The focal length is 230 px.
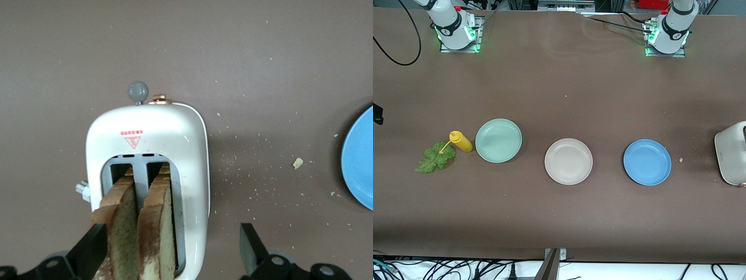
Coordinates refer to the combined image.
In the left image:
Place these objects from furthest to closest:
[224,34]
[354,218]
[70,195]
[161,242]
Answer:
[70,195] → [354,218] → [224,34] → [161,242]

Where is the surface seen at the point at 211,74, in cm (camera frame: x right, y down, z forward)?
(3.8, -11.4, 37.6)

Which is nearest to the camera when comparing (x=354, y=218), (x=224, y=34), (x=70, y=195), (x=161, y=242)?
(x=161, y=242)

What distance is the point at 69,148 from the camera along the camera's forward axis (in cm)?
42.2

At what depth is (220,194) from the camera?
40.6cm

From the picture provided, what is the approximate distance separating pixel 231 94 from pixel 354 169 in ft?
0.765

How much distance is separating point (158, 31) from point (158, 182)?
26.4cm

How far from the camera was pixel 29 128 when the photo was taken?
16.70 inches

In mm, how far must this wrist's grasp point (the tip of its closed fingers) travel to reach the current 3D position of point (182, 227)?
93

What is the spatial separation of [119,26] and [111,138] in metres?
0.240

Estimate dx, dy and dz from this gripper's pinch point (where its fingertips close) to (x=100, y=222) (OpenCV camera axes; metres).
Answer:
(-0.064, 0.005, 0.027)

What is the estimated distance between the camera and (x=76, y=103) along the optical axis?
0.407m

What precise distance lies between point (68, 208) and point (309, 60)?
50.9cm

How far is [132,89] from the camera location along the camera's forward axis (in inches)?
10.05

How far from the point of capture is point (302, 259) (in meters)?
0.409

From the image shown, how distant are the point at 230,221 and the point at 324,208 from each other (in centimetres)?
16.5

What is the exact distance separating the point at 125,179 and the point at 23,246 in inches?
15.24

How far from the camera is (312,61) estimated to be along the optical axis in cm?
35.7

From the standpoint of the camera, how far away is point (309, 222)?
0.398 meters

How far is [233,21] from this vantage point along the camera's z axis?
0.359 m

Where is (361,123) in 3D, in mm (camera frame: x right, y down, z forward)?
(267, -30, 346)

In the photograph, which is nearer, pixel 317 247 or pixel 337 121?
pixel 337 121

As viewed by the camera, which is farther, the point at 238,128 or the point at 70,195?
the point at 70,195

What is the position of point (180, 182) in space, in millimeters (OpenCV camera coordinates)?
(-8, 43, 242)

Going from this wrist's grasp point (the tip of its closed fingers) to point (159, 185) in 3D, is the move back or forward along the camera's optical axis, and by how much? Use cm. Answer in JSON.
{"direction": "forward", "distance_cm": 7.0}

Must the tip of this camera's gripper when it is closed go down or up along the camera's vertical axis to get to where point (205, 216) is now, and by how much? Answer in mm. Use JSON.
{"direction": "down", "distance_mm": 26}

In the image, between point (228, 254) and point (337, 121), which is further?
point (228, 254)
